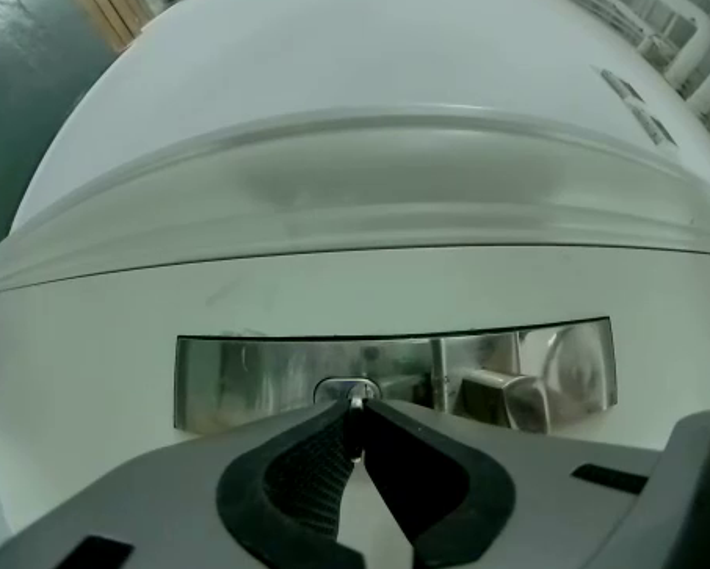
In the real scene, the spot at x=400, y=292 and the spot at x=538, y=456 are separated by 4.3 in, point to point.
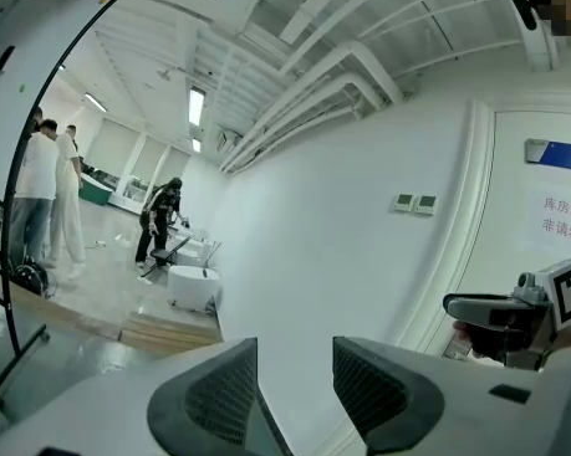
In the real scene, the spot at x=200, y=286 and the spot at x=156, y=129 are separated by 174.7 in, point to point.
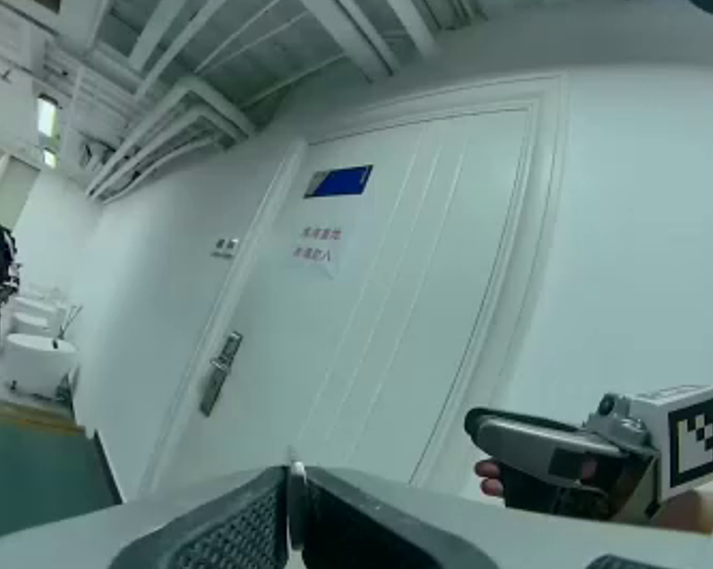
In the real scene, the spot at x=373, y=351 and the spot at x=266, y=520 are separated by 29.0 in, point to point.
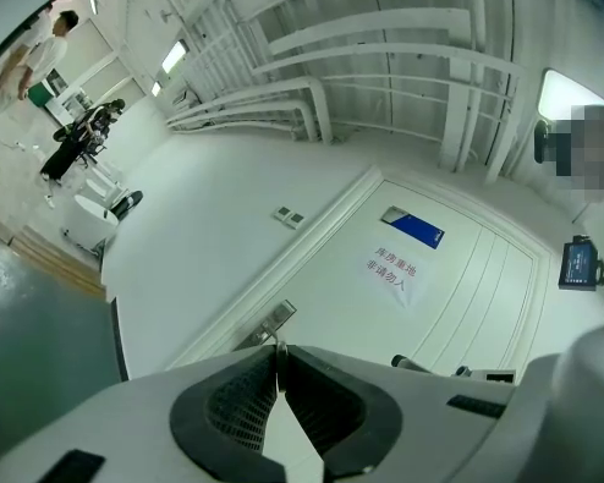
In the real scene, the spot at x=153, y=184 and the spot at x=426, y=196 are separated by 132.3 in, point to point.
